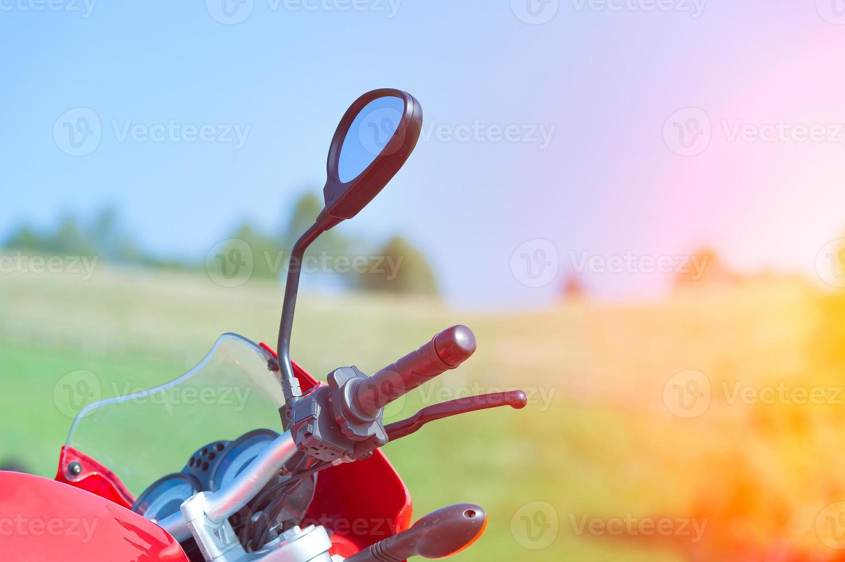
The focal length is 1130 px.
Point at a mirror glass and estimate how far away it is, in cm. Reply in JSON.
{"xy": [368, 135], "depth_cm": 117.9}
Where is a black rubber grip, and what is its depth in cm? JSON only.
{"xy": [416, 369], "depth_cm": 98.2}
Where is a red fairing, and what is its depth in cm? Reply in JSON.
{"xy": [332, 508], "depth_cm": 133.5}
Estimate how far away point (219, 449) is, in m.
1.32
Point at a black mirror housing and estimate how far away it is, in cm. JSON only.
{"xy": [378, 167], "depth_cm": 113.9}
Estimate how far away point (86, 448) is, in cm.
134.5
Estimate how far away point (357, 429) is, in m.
1.05
